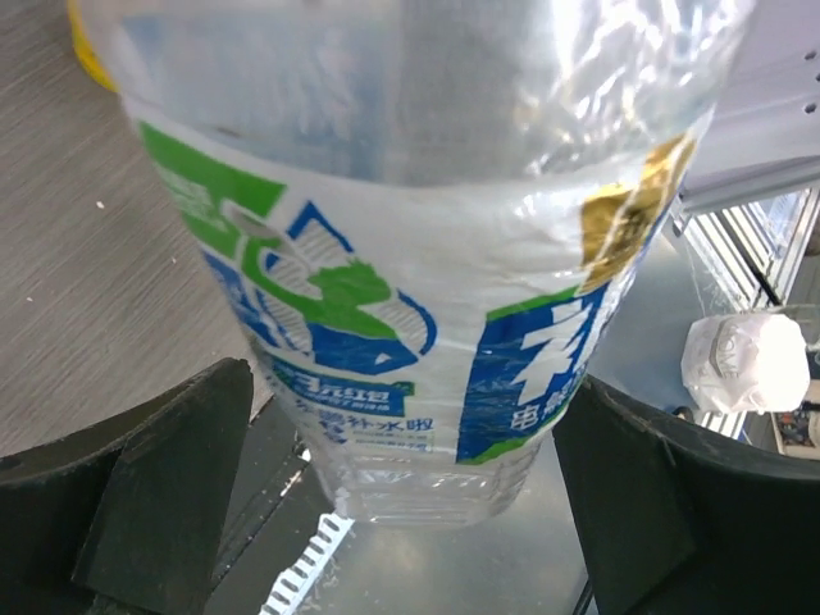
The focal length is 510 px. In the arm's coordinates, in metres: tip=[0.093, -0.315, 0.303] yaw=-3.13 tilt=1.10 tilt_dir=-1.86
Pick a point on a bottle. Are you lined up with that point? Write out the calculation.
Bottle: at (423, 188)
Where the gripper would land, going straight down: (221, 380)
Error right in the image ≈ -0.047 m, ignoring height (the point only appears right of the landing spot because of the viewpoint)
Error up in the image ≈ 0.017 m
Image right, in the arm's axes = (cos(yaw), sin(yaw)) = (cos(-3.13), sin(-3.13)) = (-1.000, -0.012)
Image up, in the arm's axes = (-sin(yaw), cos(yaw)) = (0.012, -1.000)
Move = error right * image right + error up * image up = -0.047 * (-1.000, -0.012) + 0.017 * (0.012, -1.000) = (0.047, -0.016) m
Goal = tip + move = (0.093, -0.315) + (0.047, -0.016) = (0.140, -0.331) m
Distance to move = sqrt(0.047^2 + (-0.016)^2) = 0.050 m
Lined up (within 0.02 m)? 0.050 >= 0.02, so no
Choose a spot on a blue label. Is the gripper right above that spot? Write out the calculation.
Blue label: at (531, 355)
Where the gripper would land, going straight down: (221, 380)
Error right in the image ≈ -0.022 m, ignoring height (the point only appears right of the landing spot because of the viewpoint)
Error up in the image ≈ 0.000 m
Image right, in the arm's axes = (cos(yaw), sin(yaw)) = (cos(-3.13), sin(-3.13)) = (-1.000, -0.012)
Image up, in the arm's axes = (-sin(yaw), cos(yaw)) = (0.012, -1.000)
Move = error right * image right + error up * image up = -0.022 * (-1.000, -0.012) + 0.000 * (0.012, -1.000) = (0.022, 0.000) m
Goal = tip + move = (0.093, -0.315) + (0.022, 0.000) = (0.115, -0.315) m
Distance to move = sqrt(0.022^2 + 0.000^2) = 0.022 m
Lined up (within 0.02 m)? 0.022 >= 0.02, so no
